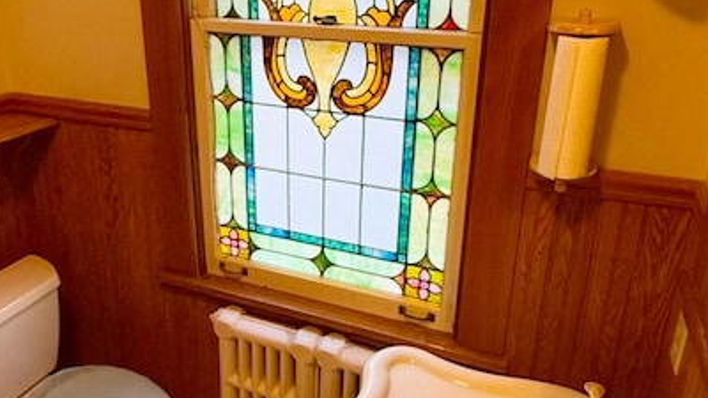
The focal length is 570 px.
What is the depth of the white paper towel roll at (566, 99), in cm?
104.5
